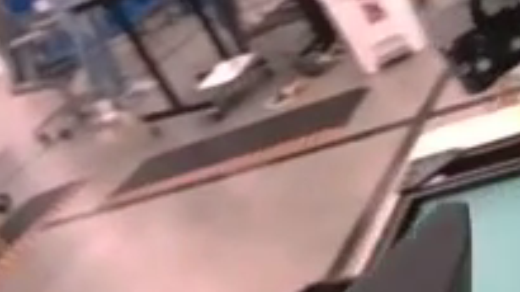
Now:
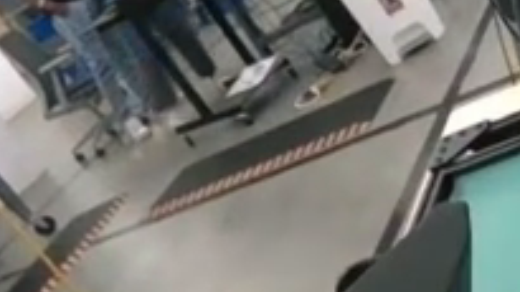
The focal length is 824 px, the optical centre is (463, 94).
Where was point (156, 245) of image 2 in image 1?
[110, 233]
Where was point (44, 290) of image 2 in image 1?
out of view
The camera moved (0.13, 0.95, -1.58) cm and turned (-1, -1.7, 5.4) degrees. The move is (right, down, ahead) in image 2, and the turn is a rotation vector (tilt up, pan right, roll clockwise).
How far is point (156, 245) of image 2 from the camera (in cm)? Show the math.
Same point in image 1: (110, 233)
Lens distortion: small
Corrected for the turn = (110, 233) rotated by (1, 1.7, -5.4) degrees = (153, 248)
Disparity in x = 153 - 156 = -3 px, too small to triangulate
Depth: about 380.6 cm
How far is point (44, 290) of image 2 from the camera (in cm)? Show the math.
Same point in image 1: out of view, so can't triangulate
Depth: about 401.7 cm
